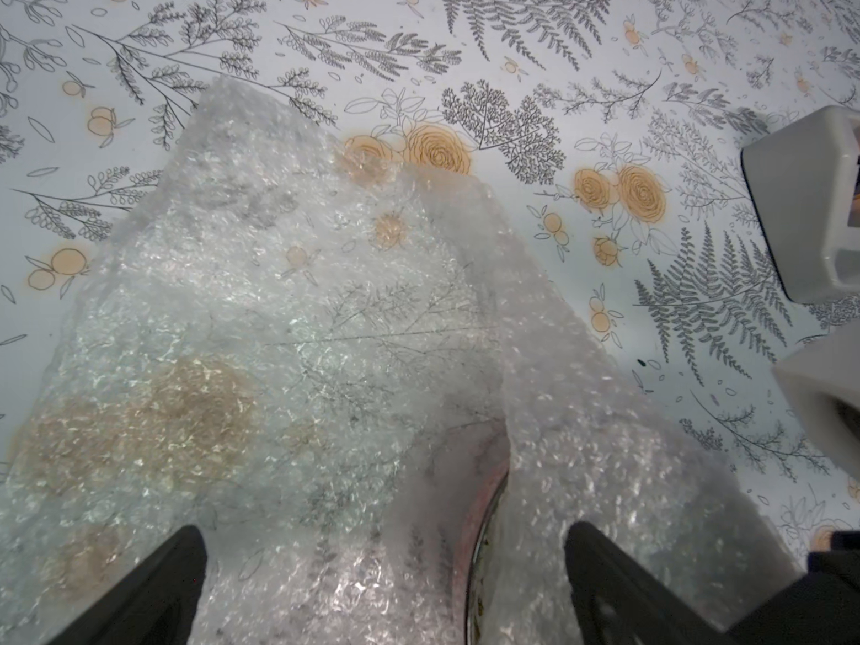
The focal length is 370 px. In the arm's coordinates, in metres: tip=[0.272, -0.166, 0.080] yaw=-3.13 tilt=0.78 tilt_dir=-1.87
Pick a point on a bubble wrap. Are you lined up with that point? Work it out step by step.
Bubble wrap: at (321, 334)
Spot straight below the gripper: (337, 500)
Offset right in the picture: about -0.009 m
Offset up in the picture: about 0.065 m
Picture right, in the arm's axes = (cos(yaw), sin(yaw)) = (cos(-3.13), sin(-3.13)) = (-1.000, -0.012)
Picture up, in the arm's axes = (-sin(yaw), cos(yaw)) = (0.012, -1.000)
Move = offset right * picture right + offset up * picture up = -0.009 * (-1.000, -0.012) + 0.065 * (0.012, -1.000) = (0.010, -0.065) m
Target = tip + move = (0.272, -0.166) + (0.010, -0.065) = (0.282, -0.231) m
Length of the move = sqrt(0.010^2 + (-0.065)^2) = 0.066 m
Lined up (within 0.02 m)? 0.066 >= 0.02, so no
